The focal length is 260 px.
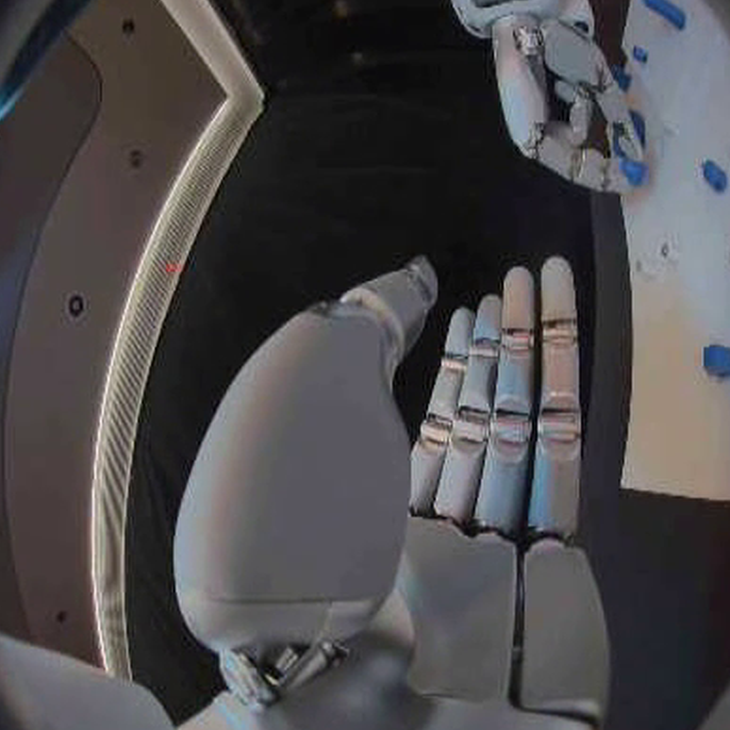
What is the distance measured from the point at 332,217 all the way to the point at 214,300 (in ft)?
1.607

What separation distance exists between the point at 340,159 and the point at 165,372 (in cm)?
93.2

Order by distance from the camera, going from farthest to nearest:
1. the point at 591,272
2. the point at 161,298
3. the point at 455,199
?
1. the point at 161,298
2. the point at 455,199
3. the point at 591,272

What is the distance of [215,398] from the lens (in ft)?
2.364

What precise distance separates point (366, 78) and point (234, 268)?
0.980 meters

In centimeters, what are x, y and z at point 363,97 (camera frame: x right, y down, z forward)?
(-2.5, -96.9, 91.4)

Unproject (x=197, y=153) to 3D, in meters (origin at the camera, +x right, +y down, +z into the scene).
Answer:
(-0.865, -0.849, 0.970)

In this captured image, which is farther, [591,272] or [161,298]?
[161,298]

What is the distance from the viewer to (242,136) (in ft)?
3.757

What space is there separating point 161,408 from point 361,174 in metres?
0.993

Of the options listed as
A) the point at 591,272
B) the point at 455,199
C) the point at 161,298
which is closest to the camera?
the point at 591,272

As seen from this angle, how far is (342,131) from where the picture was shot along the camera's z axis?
0.879 meters

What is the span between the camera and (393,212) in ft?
2.235

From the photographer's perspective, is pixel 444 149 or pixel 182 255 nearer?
pixel 444 149

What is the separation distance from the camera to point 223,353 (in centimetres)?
75.3

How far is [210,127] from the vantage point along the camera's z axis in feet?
3.297

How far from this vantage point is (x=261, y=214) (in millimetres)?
883

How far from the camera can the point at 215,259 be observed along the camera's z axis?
899 millimetres

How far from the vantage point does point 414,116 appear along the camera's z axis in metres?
0.764

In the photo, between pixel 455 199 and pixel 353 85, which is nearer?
pixel 455 199

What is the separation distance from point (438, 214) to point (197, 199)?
112.2cm

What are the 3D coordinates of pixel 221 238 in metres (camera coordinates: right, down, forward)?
(-0.603, -0.419, 0.928)

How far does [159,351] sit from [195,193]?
0.624 meters
